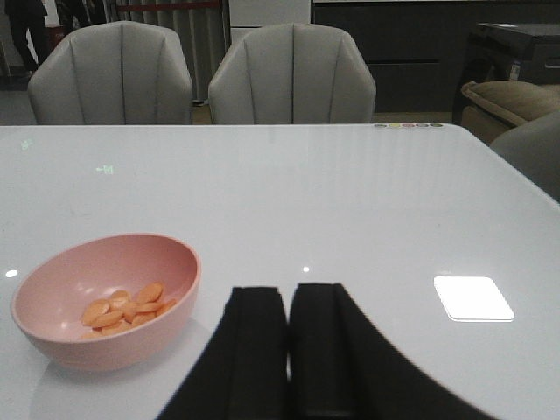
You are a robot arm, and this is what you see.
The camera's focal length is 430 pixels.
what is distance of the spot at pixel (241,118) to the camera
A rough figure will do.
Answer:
Approximately 48 in.
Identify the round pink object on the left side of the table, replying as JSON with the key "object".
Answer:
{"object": "bowl"}
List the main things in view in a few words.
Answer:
bowl, orange pieces, table, chairs, white square, black gripper
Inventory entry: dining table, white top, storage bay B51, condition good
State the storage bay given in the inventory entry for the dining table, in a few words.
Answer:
bay B51
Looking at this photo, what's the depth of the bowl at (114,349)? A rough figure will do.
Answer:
Approximately 11 in.
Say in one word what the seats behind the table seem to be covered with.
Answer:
fabric
